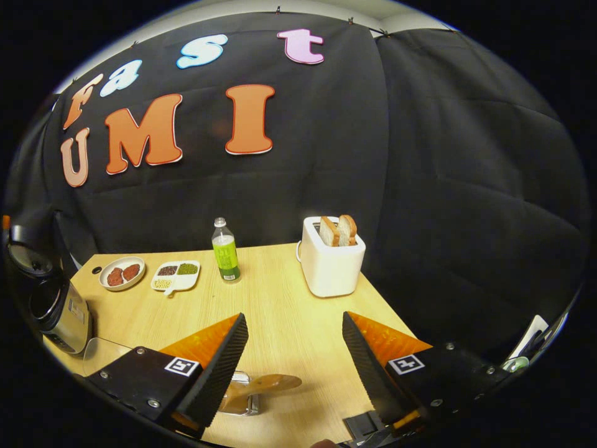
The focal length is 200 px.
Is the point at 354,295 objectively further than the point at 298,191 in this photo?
No

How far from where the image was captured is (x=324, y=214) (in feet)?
2.550

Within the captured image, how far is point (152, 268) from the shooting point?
55.7cm

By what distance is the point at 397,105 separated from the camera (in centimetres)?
61.3

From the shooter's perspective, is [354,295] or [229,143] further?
[229,143]

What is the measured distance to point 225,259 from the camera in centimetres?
48.5

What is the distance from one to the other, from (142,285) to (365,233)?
0.908m

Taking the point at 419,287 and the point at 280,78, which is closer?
the point at 280,78

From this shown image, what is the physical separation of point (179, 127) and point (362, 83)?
721mm

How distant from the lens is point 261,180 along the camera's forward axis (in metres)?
0.673

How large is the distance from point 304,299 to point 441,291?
511 mm

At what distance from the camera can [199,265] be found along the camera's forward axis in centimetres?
57.6

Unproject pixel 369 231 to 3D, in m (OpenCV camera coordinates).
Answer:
(0.317, 0.035, 0.858)

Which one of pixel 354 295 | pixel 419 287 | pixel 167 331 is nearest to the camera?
pixel 167 331

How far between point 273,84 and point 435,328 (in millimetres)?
1179

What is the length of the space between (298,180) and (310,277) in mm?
396

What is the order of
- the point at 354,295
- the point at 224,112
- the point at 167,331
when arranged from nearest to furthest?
the point at 167,331 < the point at 354,295 < the point at 224,112

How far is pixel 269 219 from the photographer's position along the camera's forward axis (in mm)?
739

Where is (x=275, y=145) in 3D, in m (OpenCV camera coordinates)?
(-0.077, -0.302, 0.630)

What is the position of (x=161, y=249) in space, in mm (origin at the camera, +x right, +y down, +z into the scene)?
(-569, 116, 688)

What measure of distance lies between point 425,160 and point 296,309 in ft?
2.241

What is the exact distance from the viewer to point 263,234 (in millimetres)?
760

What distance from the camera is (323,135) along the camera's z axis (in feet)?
2.122
